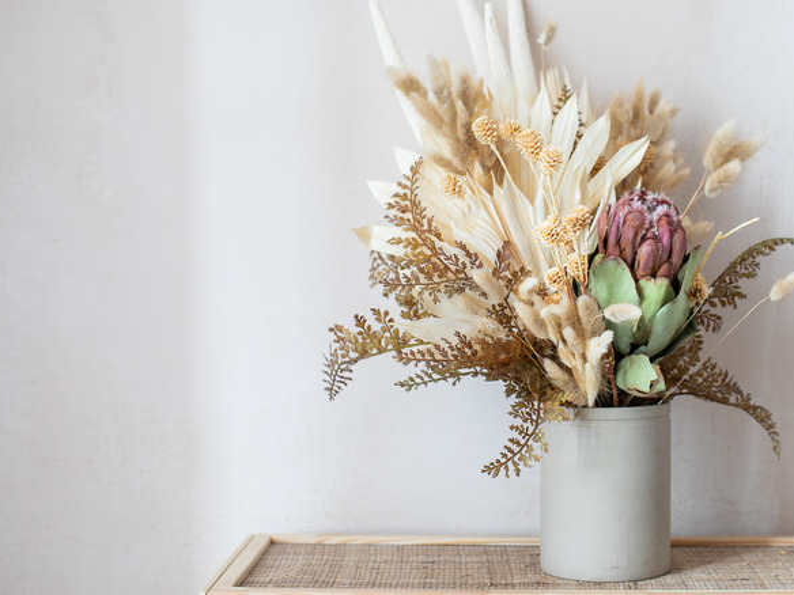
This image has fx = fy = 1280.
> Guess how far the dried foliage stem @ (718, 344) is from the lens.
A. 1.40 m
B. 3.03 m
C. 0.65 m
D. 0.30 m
A.
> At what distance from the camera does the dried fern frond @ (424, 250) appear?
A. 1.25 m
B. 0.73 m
A.
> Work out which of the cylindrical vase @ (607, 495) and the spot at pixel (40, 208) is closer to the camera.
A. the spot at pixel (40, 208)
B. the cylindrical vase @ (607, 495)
B.
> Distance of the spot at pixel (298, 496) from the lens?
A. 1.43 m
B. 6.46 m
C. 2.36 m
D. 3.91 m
A.
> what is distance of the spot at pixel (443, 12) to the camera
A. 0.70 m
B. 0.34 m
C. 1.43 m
C.
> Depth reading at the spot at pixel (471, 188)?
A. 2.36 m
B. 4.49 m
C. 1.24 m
C.
